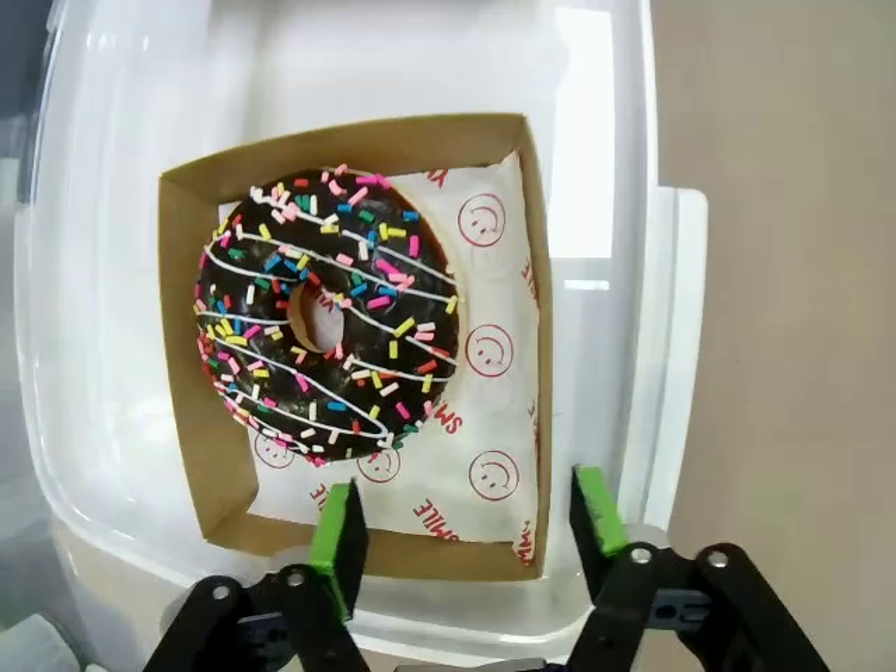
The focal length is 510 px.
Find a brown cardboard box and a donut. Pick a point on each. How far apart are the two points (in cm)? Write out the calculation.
Brown cardboard box: pixel (452, 140), depth ≈ 14.5 cm
Donut: pixel (331, 234), depth ≈ 13.7 cm
Gap in the image plane ≈ 4.6 cm
Depth gap = 14.5 - 13.7 = 0.8 cm
Total distance = sqrt(gap in the image plane^2 + depth gap^2) = sqrt(4.6^2 + 0.8^2) = 4.7 cm
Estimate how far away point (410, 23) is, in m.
0.160
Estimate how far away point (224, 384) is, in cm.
15.6
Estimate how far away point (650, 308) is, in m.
0.144
